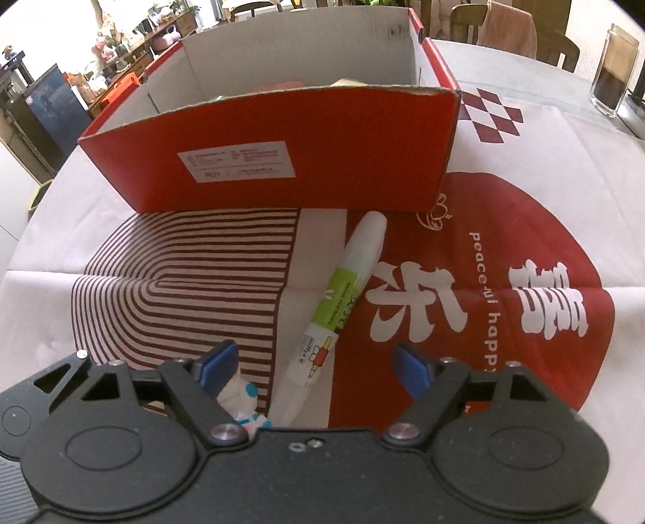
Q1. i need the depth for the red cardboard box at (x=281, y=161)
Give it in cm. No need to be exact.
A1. Around 18 centimetres.

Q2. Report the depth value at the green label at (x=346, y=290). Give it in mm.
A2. Somewhere near 166 millimetres.

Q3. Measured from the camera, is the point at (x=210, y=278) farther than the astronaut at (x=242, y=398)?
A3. yes

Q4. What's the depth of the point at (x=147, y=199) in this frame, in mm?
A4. About 239 millimetres.

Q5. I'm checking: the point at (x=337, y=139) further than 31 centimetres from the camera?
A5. no

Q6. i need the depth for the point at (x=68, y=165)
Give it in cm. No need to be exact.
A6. Around 37 centimetres.

